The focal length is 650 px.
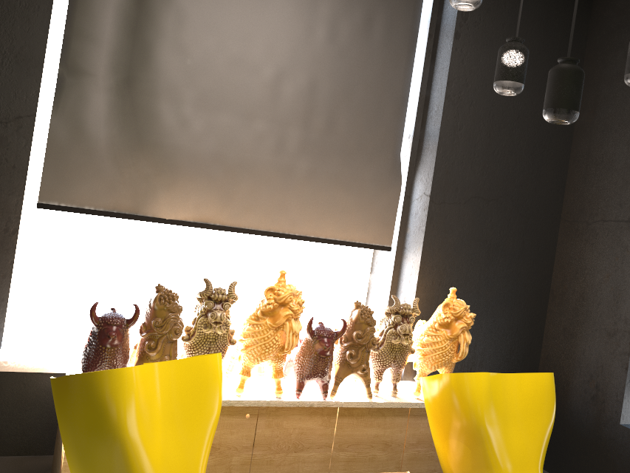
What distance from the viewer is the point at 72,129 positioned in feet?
11.0

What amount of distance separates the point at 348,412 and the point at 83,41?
2.42 m

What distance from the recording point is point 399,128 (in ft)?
13.9

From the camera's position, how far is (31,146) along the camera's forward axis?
3297 millimetres

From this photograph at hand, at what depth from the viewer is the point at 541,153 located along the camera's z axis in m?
4.47

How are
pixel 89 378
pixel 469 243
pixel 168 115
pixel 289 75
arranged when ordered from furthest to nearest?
pixel 469 243, pixel 289 75, pixel 168 115, pixel 89 378

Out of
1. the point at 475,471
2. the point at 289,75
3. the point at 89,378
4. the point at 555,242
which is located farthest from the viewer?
the point at 555,242

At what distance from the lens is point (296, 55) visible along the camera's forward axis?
152 inches

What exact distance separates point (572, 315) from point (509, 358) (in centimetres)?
50

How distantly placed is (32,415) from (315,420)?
58.8 inches

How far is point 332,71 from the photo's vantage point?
398 cm

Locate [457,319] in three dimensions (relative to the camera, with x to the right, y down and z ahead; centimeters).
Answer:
(80, 46, 372)

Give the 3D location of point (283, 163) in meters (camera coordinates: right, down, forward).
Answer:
(-0.19, -0.44, 3.90)

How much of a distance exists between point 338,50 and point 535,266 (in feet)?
6.55

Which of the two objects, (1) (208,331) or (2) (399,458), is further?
(2) (399,458)

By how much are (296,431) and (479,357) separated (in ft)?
5.09

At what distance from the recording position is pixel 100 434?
86.7 inches

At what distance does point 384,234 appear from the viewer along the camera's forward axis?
168 inches

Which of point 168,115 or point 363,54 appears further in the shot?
point 363,54

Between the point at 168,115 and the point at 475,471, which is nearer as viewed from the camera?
the point at 475,471

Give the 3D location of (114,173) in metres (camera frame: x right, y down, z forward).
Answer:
(-1.08, -0.34, 3.49)

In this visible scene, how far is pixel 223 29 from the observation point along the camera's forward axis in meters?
3.65

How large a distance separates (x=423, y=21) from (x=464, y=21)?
31 cm
